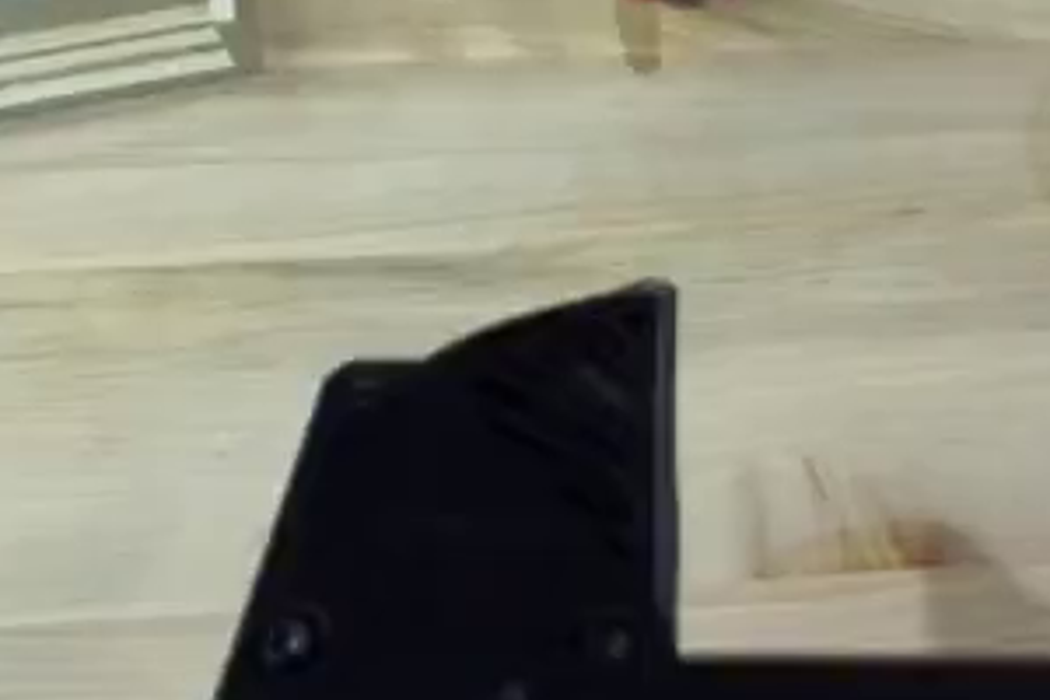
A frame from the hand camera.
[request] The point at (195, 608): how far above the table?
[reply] It's 0.0 cm up.
